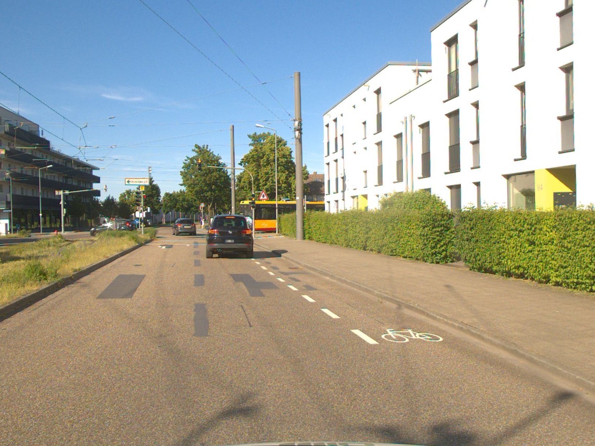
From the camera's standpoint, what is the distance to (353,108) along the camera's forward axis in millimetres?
39283

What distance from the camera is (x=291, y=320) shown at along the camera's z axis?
9.00m

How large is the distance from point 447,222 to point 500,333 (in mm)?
10109

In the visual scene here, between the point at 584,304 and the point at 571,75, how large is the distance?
10.3m

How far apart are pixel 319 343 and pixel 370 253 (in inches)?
563

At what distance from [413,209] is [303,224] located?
1826 cm

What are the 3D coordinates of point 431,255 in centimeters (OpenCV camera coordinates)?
(394, 91, 1762)

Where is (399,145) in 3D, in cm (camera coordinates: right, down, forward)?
(532, -386, 3149)

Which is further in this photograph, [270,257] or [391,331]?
[270,257]

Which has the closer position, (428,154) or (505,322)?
(505,322)

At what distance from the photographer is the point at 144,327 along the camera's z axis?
830 centimetres

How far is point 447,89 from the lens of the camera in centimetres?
2513

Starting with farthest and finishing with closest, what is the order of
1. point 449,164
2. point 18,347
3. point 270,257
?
1. point 449,164
2. point 270,257
3. point 18,347

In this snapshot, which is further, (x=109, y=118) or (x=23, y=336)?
(x=109, y=118)

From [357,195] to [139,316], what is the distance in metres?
32.0

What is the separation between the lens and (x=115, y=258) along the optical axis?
873 inches

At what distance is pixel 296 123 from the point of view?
36.7 meters

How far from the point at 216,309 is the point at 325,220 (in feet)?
70.8

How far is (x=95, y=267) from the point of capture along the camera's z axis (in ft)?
58.3

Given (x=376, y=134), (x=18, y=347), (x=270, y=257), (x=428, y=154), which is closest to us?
(x=18, y=347)

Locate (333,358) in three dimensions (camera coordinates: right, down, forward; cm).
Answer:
(40, 142, 659)

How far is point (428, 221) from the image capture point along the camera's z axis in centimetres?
1745

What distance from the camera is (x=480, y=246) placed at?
14.7m
